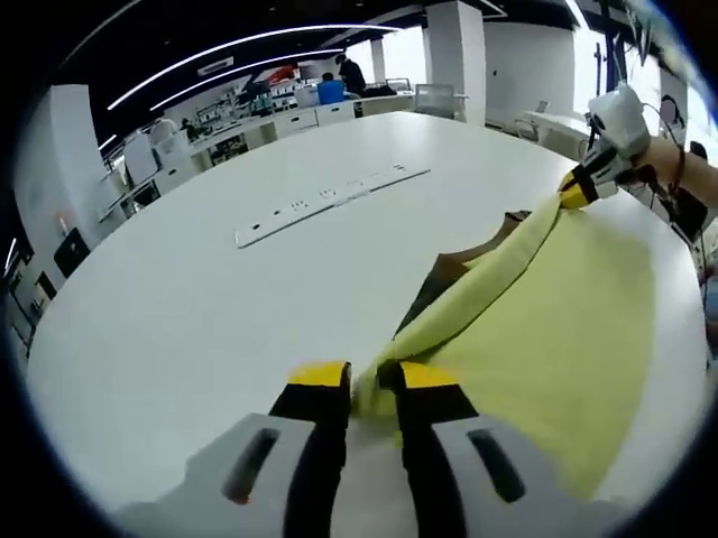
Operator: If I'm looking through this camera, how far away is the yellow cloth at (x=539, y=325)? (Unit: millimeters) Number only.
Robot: 139
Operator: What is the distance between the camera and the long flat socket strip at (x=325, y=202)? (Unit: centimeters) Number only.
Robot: 30.5
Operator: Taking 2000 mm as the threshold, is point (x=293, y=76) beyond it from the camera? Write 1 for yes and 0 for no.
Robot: 1
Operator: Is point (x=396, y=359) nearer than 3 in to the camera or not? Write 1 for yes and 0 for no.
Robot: 0
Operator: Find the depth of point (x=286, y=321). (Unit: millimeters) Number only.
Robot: 176
